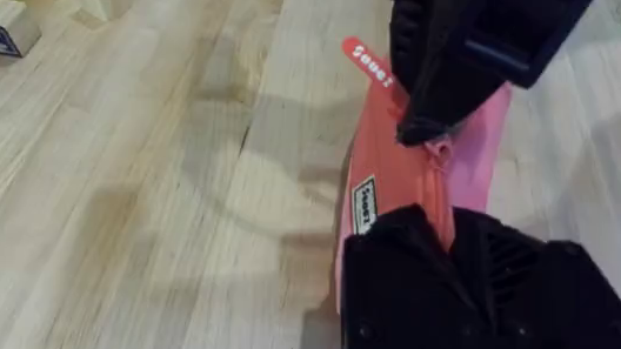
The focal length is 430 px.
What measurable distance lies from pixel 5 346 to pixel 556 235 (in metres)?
0.34

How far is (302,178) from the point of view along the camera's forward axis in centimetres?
30.5

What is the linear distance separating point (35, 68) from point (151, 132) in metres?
0.11

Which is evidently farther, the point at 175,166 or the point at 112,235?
the point at 175,166

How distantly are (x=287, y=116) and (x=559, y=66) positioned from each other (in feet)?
0.88

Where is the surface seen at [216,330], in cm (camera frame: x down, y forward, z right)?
(8.8, 24.2, -5.3)

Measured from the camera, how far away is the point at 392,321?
103 millimetres

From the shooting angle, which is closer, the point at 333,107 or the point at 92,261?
the point at 92,261

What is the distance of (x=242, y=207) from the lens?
0.29 metres

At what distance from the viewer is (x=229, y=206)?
0.29 meters

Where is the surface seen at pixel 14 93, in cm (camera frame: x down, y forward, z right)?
(-6.0, 32.8, -21.7)

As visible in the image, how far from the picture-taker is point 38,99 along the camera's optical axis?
327mm

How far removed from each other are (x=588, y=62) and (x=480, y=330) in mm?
412

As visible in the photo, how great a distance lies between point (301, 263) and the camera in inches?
10.57

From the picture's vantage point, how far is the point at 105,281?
254 mm

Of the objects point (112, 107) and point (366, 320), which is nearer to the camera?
point (366, 320)

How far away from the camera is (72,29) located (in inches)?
14.59

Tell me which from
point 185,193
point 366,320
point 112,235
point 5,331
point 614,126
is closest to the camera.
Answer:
point 366,320

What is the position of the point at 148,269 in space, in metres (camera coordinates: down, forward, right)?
(0.057, 0.259, -0.096)

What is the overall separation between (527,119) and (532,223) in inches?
4.09

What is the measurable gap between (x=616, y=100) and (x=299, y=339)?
356 mm

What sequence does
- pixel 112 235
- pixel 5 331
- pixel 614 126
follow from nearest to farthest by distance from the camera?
pixel 5 331
pixel 112 235
pixel 614 126

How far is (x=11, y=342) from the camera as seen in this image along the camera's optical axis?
9.14 inches
